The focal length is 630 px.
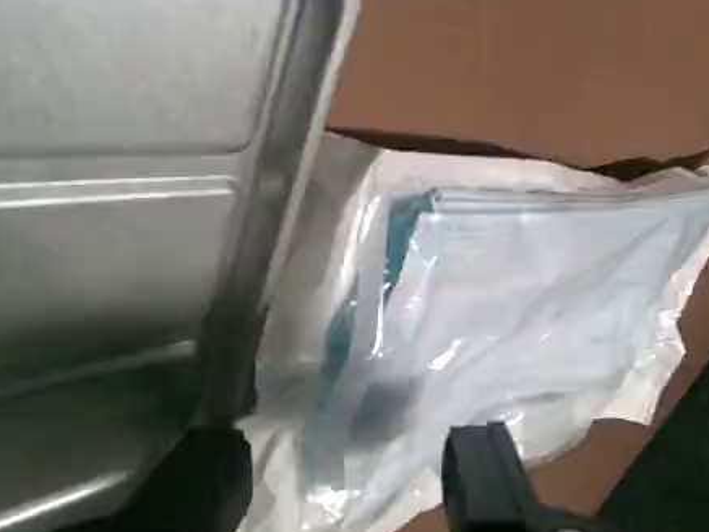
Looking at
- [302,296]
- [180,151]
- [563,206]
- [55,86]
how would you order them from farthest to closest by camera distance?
[563,206], [302,296], [180,151], [55,86]

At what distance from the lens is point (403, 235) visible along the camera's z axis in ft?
0.45

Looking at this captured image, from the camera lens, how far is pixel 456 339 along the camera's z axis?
169 millimetres

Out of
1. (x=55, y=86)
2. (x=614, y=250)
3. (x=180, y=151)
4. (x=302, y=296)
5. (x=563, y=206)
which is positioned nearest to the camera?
(x=55, y=86)

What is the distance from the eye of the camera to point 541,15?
0.15 m

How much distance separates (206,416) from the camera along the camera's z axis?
0.506ft

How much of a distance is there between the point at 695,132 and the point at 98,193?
0.24 m

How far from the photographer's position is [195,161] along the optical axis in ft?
0.38

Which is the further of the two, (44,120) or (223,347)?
(223,347)

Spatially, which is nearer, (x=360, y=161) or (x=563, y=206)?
(x=360, y=161)

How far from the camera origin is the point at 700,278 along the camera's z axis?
0.40 m

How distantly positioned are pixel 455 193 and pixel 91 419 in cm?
9.3

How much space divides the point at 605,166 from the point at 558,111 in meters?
0.05

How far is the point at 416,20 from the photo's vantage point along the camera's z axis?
12.7 centimetres

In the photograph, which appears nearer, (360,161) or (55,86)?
(55,86)

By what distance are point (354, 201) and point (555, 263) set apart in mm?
80

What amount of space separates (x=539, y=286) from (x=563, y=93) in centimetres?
5.6

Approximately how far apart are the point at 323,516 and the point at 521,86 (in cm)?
12.5

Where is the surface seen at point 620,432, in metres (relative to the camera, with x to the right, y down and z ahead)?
(0.237, 0.148, 0.548)

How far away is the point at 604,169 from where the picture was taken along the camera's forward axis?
8.60 inches

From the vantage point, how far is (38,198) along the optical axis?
103 millimetres

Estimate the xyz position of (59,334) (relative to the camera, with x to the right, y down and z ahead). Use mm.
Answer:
(-56, 13, 121)

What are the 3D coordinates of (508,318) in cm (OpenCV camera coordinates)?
(4.5, 1.5, 18.0)
